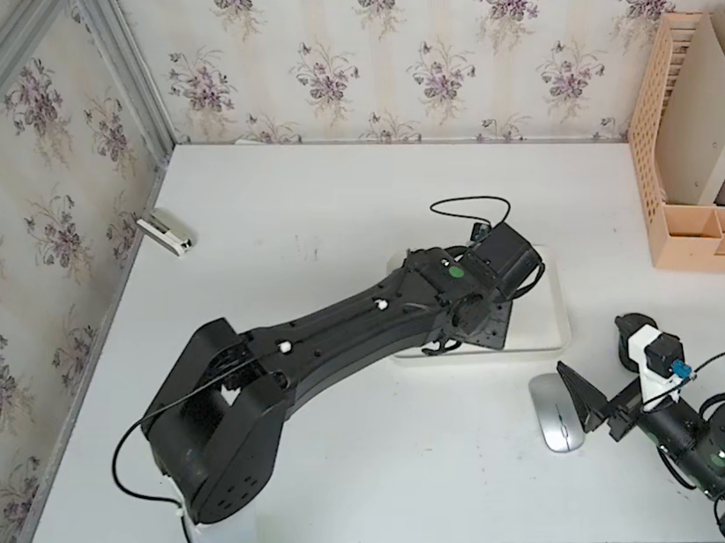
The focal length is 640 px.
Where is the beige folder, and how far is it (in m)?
(706, 111), 1.018 m
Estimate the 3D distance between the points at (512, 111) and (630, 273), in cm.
38.0
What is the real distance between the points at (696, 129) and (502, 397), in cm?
53.8
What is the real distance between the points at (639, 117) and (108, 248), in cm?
95.3
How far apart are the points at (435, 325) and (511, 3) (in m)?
0.66
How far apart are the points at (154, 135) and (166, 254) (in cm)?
27.3
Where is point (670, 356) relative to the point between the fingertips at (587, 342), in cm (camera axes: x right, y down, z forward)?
5.4, -1.5, -13.2
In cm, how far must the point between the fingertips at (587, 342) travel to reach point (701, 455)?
17.7
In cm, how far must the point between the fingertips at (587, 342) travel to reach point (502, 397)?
20.1
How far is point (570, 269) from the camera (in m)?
1.04
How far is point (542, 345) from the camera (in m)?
0.95
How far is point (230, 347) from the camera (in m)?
0.48
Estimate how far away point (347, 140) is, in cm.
126.1
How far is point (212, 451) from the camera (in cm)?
45.5
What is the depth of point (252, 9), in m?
1.07
